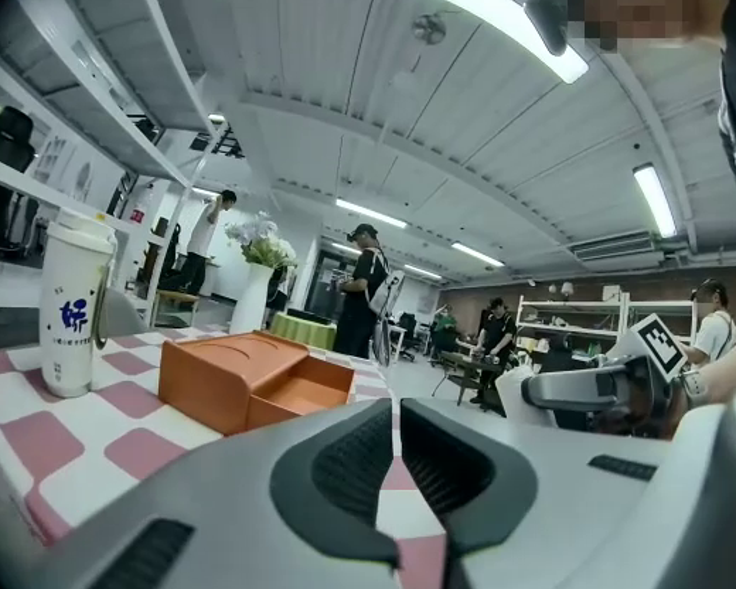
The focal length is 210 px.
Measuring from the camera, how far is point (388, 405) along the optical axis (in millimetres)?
99

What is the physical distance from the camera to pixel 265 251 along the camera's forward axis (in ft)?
2.040

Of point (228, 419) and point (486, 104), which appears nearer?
point (228, 419)

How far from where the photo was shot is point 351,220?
4384 millimetres

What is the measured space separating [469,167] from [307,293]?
147.66 inches

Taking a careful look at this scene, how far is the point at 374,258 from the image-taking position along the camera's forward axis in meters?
1.750

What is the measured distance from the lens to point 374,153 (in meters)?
2.503

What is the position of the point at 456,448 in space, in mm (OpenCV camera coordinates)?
(30, 55, 62)

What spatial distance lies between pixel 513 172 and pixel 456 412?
9.585ft

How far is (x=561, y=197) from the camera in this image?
1.954 meters

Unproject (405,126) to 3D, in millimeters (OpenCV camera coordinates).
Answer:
(360, -1805, 1929)

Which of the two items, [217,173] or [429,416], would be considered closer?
[429,416]

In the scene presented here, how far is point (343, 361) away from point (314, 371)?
0.920ft

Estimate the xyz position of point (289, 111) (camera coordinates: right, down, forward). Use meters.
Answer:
(-0.890, -1.954, 1.851)

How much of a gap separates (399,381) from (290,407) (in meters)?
3.047

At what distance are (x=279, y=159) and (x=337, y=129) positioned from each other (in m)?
1.654

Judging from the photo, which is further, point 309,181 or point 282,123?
point 309,181

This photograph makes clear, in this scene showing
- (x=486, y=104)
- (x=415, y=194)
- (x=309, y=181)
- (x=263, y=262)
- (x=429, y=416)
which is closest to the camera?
(x=429, y=416)

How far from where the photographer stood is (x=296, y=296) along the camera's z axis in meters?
4.436

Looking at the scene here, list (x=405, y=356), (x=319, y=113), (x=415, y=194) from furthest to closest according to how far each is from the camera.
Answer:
(x=405, y=356)
(x=415, y=194)
(x=319, y=113)

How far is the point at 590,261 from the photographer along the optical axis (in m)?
2.553

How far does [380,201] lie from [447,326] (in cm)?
291.8

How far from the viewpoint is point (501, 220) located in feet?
9.748
